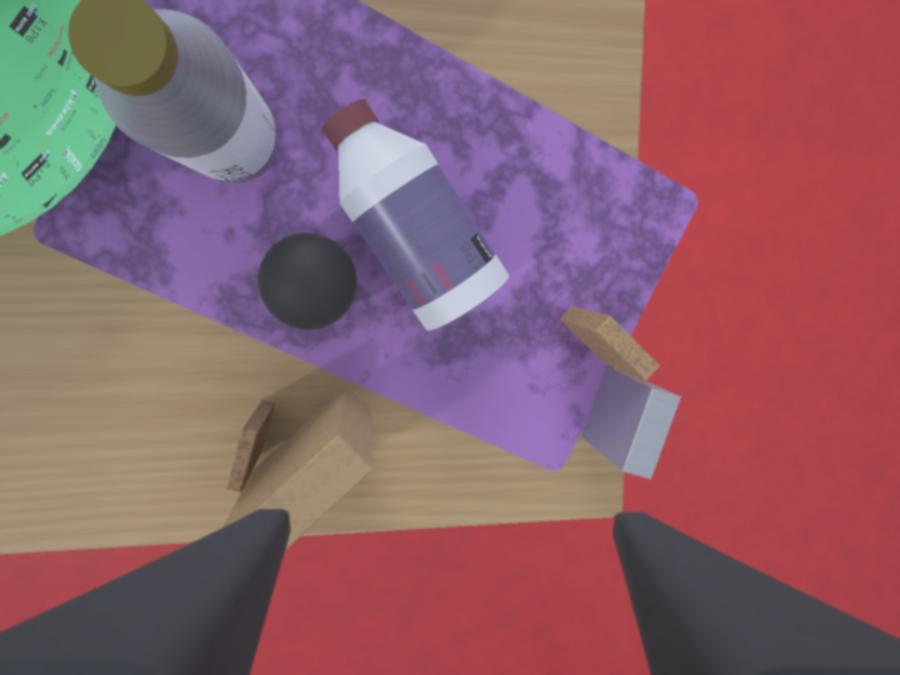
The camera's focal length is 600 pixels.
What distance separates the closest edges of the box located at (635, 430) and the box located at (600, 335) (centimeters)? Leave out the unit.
0.4
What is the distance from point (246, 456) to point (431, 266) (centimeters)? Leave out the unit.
14.4
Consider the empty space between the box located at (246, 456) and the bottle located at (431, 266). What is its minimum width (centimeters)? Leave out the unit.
10.6
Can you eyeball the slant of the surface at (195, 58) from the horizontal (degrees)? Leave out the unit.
66
